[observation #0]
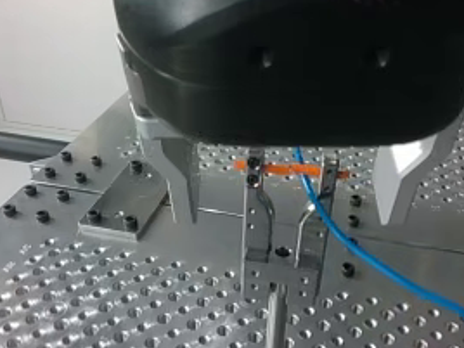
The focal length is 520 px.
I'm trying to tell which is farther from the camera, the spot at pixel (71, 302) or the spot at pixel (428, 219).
The spot at pixel (428, 219)
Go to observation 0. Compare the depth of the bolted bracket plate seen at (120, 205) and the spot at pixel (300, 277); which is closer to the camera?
The spot at pixel (300, 277)
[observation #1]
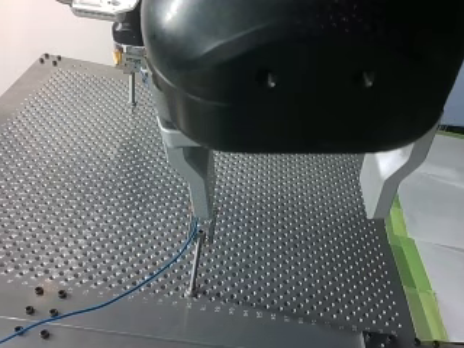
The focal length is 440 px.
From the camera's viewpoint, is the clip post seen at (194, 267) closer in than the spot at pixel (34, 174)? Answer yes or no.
Yes
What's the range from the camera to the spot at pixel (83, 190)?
76 cm
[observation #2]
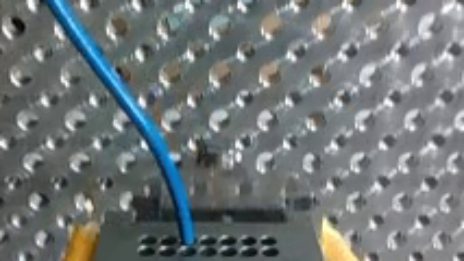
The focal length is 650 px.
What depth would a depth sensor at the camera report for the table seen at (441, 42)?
26 cm
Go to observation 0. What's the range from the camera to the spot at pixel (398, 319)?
34 cm
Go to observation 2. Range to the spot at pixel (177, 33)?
26 cm
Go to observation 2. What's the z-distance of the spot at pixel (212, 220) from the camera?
13 cm
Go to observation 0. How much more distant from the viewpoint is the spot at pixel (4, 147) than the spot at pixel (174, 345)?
28 cm
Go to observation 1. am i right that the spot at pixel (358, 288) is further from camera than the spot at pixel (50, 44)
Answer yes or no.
No
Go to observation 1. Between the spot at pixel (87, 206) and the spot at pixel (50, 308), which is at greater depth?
The spot at pixel (87, 206)
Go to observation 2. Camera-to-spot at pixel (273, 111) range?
27 cm
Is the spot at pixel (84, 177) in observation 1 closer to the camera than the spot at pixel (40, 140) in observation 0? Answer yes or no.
No
